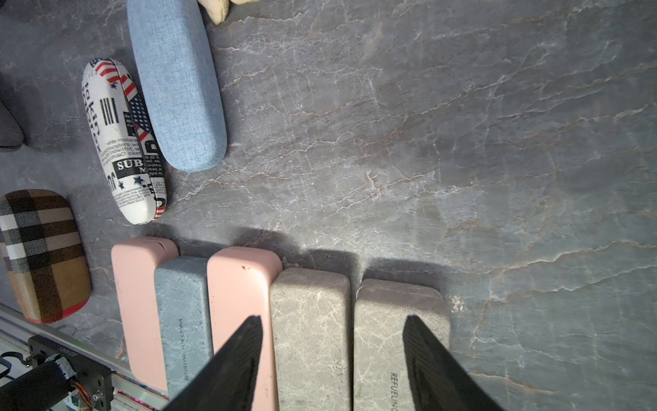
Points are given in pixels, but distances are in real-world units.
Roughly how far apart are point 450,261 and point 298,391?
16.2 centimetres

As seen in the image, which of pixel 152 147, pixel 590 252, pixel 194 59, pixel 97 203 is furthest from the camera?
pixel 97 203

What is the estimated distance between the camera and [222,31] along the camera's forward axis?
20.8 cm

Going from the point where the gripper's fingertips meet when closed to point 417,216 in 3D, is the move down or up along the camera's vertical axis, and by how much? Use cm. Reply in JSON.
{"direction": "up", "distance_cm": 3.9}

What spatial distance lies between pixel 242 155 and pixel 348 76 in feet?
0.38

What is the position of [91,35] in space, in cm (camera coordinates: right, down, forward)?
(-26.8, -17.2, 25.9)

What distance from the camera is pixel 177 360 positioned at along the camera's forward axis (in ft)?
0.78

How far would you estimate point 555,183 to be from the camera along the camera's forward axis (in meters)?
0.15

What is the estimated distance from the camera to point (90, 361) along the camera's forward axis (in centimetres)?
35.6

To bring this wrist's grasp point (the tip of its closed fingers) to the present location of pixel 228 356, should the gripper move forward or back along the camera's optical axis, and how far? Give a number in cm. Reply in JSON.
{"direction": "back", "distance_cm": 2.4}

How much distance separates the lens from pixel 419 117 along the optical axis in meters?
0.17

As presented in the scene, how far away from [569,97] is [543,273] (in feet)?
0.36

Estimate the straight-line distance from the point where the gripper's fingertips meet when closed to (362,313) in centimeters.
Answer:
8.2

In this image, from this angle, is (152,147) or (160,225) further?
(160,225)

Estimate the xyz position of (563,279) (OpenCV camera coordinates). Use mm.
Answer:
(160, 51, 157)

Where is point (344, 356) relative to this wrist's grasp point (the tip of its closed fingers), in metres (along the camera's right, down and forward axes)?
(0.011, 0.063, 0.084)

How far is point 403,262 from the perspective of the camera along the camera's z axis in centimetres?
18.9

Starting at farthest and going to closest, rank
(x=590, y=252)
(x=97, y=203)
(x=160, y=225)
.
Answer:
(x=97, y=203)
(x=160, y=225)
(x=590, y=252)

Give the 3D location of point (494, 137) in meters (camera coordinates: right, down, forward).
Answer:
(0.113, -0.040, 0.158)

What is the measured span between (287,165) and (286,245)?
0.231 ft

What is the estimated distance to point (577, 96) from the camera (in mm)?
142

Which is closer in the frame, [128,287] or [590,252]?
[590,252]

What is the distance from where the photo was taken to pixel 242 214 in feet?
0.75

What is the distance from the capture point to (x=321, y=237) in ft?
0.68

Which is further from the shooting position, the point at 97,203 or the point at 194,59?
the point at 97,203

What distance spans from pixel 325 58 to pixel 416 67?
0.07 m

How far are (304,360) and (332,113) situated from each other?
7.52 inches
